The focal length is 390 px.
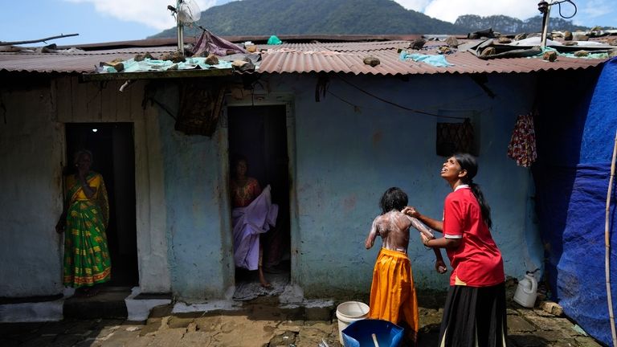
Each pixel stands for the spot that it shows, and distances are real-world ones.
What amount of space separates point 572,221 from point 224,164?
4.15 metres

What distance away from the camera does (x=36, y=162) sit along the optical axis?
4.94 meters

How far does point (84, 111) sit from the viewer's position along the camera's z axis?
4.92 m

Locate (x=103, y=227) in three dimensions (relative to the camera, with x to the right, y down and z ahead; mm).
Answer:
(-2697, 713, 5137)

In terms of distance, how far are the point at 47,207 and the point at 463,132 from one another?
542cm

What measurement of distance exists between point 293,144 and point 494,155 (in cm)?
257

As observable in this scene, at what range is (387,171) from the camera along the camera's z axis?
496cm

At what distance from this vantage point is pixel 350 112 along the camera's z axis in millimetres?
4895

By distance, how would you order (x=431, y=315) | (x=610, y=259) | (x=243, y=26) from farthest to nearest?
(x=243, y=26) → (x=431, y=315) → (x=610, y=259)

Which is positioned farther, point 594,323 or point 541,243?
point 541,243

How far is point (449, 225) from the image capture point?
3.11 metres

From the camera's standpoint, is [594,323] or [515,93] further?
[515,93]

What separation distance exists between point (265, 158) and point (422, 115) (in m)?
2.70

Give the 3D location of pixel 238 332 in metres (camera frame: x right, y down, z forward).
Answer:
(-0.80, 1.81, 4.46)

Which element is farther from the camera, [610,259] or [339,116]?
[339,116]

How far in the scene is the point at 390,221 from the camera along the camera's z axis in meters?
3.76

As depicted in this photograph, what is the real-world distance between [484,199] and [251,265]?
3.17 metres

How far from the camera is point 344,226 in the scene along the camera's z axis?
4.99 metres

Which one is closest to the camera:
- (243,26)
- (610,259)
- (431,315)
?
(610,259)

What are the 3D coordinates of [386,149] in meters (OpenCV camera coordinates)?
(0.98, -0.31, 4.95)

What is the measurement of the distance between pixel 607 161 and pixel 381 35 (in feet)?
16.7

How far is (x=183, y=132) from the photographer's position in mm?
4844

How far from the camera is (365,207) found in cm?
498
